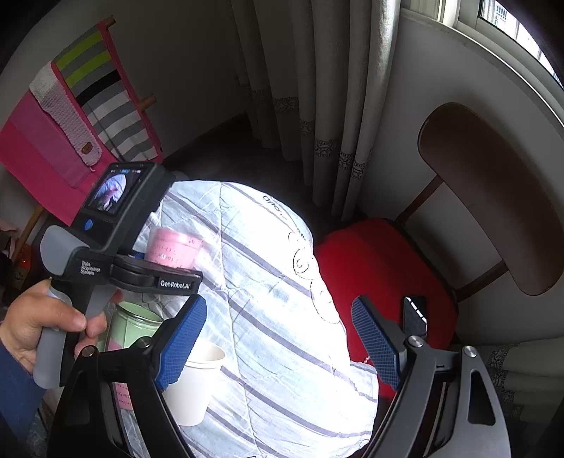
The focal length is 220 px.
Tell me the distance between the red cushion at pixel (x=381, y=271) and pixel (x=382, y=147). Measure in inches. 14.7
Distance between pixel (x=351, y=261) and pixel (x=179, y=255) please
Measure in inches. 16.7
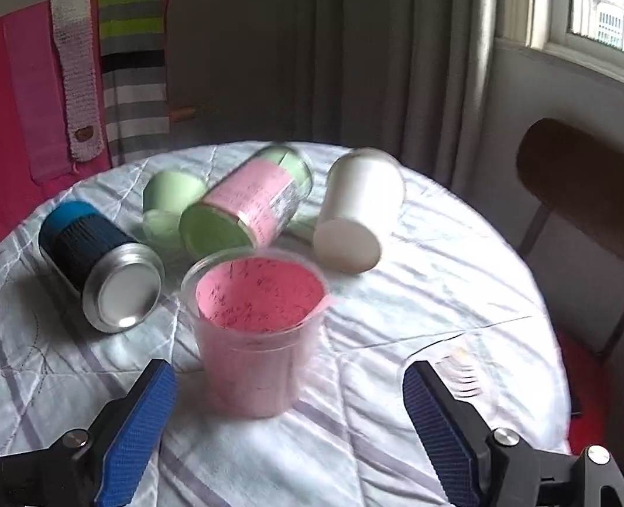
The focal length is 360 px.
Tell me the distance between pixel (x=333, y=496) and the white cup at pixel (x=356, y=218). Measure in inches. 7.1
Distance between the round table at pixel (x=353, y=486) and the pink cup at pixel (x=256, y=333) please
Measure in inches. 3.6
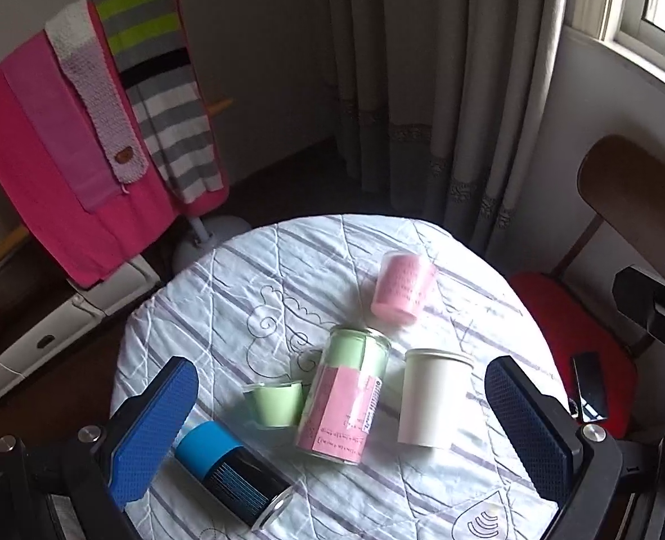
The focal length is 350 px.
Tell me the distance between the dark phone at pixel (x=587, y=387) and the pink cup at pixel (x=403, y=286). Measure in inches. 21.5
Distance between the white paper cup at pixel (x=434, y=407) and the red seat at pixel (x=589, y=343) please
Measure in inches. 22.7
